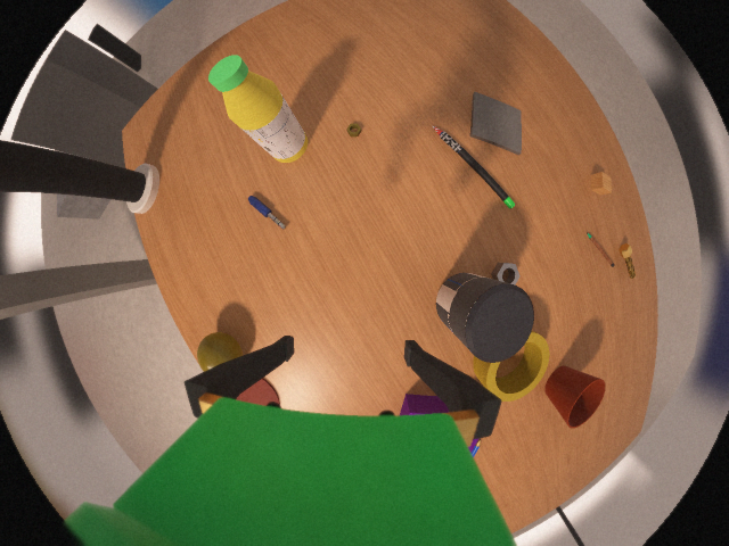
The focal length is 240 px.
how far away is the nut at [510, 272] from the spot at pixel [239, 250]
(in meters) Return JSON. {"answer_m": 0.363}
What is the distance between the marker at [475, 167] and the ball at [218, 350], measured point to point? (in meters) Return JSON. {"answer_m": 0.398}
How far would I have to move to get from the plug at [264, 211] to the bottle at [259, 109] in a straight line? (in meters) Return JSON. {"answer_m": 0.138}
